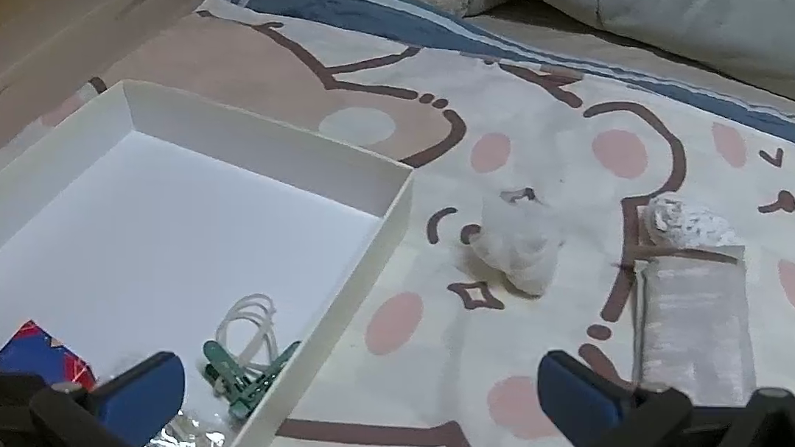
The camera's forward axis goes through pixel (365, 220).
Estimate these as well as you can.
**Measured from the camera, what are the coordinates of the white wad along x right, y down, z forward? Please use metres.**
[0.089, 0.010, 0.316]

